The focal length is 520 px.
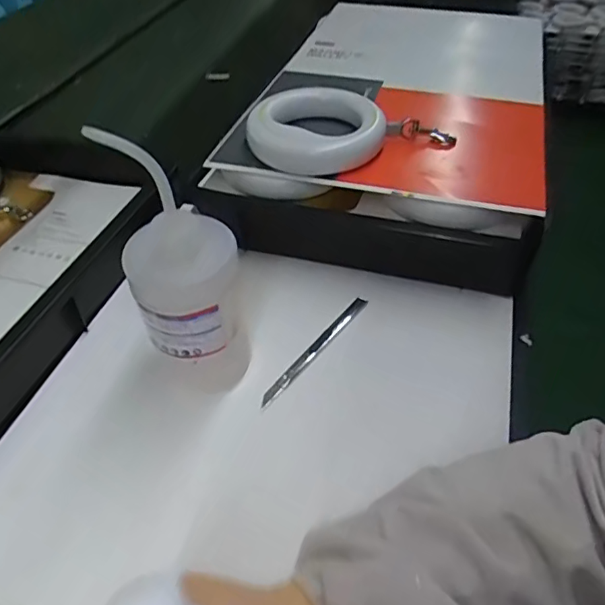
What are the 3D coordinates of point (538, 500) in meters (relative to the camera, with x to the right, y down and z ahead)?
(0.128, 0.107, 0.284)

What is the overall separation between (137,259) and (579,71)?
2.298 metres

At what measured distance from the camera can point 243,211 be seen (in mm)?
517

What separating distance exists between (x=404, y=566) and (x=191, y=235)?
23.9 centimetres

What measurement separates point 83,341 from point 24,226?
168mm

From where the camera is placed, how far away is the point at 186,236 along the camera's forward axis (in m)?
0.355

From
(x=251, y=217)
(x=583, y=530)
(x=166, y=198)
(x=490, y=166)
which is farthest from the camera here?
(x=490, y=166)

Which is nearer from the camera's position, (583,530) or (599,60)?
(583,530)

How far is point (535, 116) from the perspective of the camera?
0.604 metres

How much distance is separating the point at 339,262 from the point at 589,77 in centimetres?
209.9

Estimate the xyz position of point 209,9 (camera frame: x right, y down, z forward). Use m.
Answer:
(-0.239, -0.757, 1.352)

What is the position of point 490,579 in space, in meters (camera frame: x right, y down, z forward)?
(0.096, 0.141, 0.267)

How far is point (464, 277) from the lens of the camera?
49.2cm

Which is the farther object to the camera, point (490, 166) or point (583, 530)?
point (490, 166)

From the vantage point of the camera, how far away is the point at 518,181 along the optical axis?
0.756m

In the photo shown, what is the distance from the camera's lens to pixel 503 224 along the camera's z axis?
0.457 meters

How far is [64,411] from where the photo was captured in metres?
0.470

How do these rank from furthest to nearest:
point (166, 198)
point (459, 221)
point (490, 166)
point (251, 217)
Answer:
point (490, 166) → point (251, 217) → point (459, 221) → point (166, 198)

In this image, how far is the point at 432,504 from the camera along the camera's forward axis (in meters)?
0.294

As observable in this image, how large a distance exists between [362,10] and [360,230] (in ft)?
1.868

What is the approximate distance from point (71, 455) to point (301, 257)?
285 mm

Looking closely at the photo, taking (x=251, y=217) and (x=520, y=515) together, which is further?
(x=251, y=217)

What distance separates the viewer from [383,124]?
509mm
